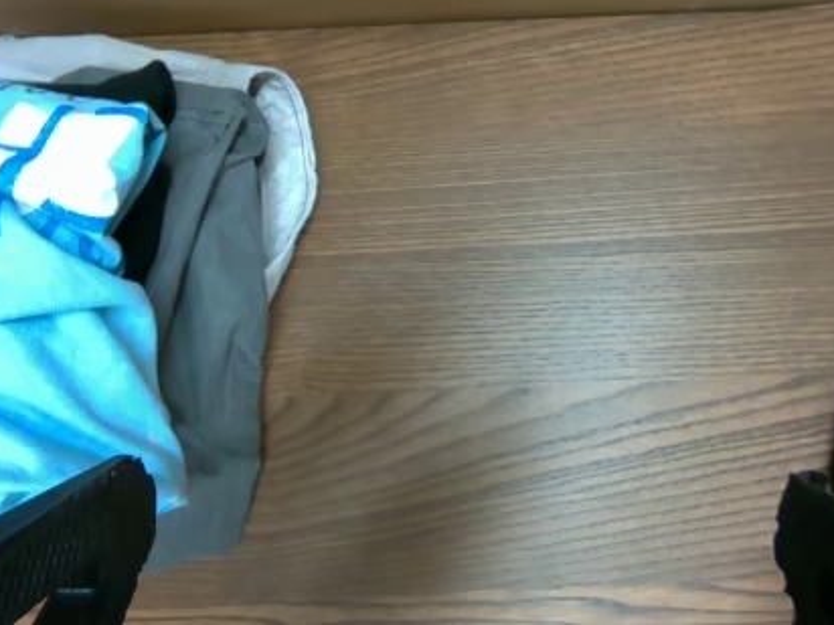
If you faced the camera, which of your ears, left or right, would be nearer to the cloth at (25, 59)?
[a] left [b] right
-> b
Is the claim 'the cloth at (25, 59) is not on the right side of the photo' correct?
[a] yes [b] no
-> a
